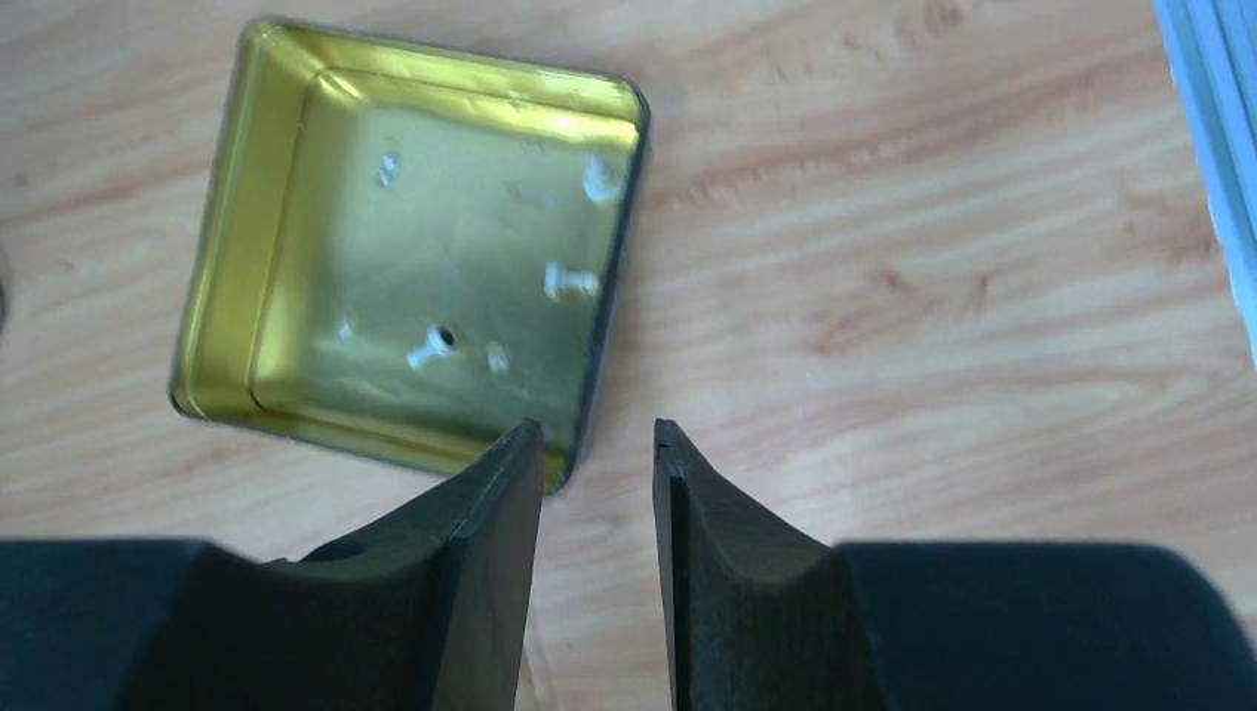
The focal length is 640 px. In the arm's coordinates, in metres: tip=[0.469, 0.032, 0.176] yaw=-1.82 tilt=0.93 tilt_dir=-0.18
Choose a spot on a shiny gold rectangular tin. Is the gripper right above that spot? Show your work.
Shiny gold rectangular tin: at (430, 166)
Where the gripper would land: (640, 414)
Offset right in the image ≈ -0.099 m
Offset up in the image ≈ 0.118 m
Image right, in the arm's axes = (cos(yaw), sin(yaw)) = (cos(-1.82), sin(-1.82)) = (-0.247, -0.969)
Image up, in the arm's axes = (-sin(yaw), cos(yaw)) = (0.969, -0.247)
Move = offset right · image right + offset up · image up = -0.099 · (-0.247, -0.969) + 0.118 · (0.969, -0.247) = (0.139, 0.067) m
New position = tip + move = (0.469, 0.032) + (0.139, 0.067) = (0.608, 0.099) m
Length of the move = √(0.139² + 0.067²) = 0.154 m
Lined up (within 0.02 m)? 0.154 ≥ 0.02, so no
